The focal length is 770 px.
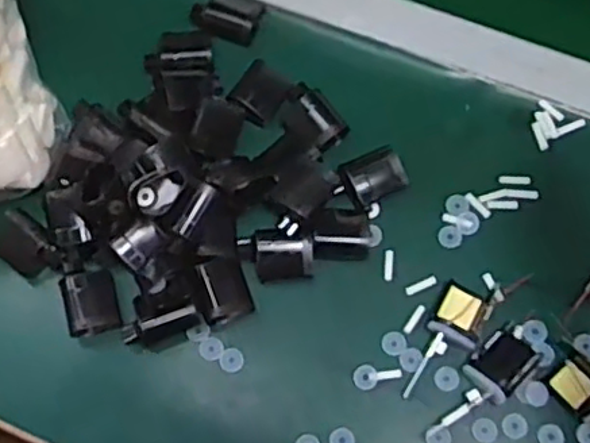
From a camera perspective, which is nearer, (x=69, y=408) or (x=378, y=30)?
(x=69, y=408)

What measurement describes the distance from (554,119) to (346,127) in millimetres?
165

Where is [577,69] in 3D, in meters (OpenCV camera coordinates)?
(0.225, -0.121, 0.625)

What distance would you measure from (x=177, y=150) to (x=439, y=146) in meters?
0.20

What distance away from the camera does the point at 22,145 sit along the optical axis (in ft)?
1.88

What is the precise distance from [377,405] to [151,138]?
267 millimetres

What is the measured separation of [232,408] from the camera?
555 mm

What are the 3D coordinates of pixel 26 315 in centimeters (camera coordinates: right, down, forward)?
(-20.5, 7.2, 58.5)

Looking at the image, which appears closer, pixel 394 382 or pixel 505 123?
pixel 394 382

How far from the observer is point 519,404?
54.0cm

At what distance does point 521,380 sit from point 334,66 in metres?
0.28

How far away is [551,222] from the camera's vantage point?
1.943 ft

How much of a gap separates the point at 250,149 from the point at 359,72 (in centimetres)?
10.6

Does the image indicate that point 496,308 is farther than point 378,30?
No

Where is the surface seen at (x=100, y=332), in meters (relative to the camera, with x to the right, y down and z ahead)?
(-0.145, 0.083, 0.573)

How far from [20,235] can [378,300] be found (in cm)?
27.3

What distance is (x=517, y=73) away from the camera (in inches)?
24.98

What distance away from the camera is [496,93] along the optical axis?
63.0 centimetres

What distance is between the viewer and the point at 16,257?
0.58 m

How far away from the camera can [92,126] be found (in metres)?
0.62

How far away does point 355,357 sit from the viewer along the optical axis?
55.7 cm
